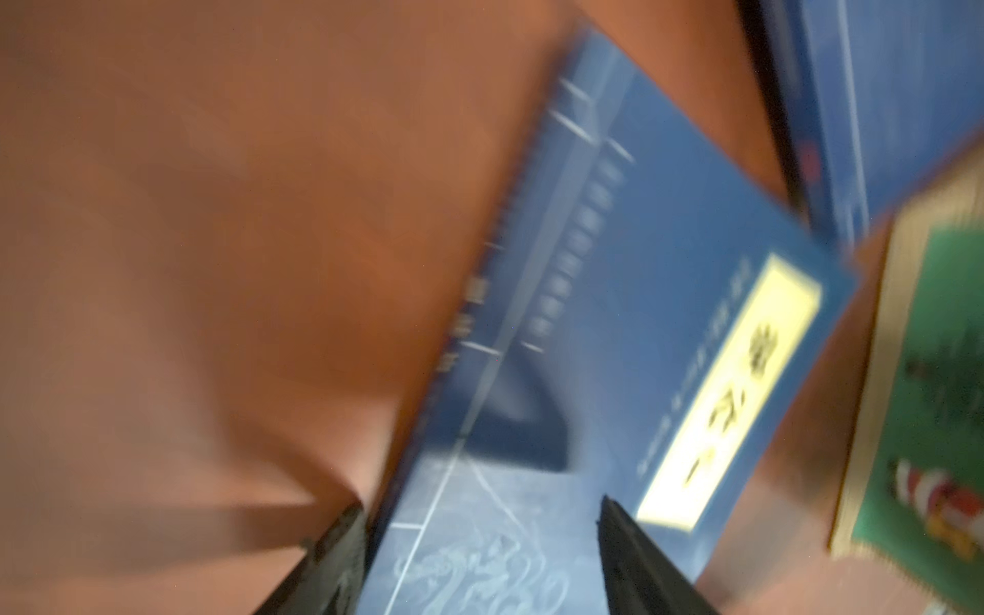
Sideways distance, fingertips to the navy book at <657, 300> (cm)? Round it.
Best guess: 5 cm to the right.
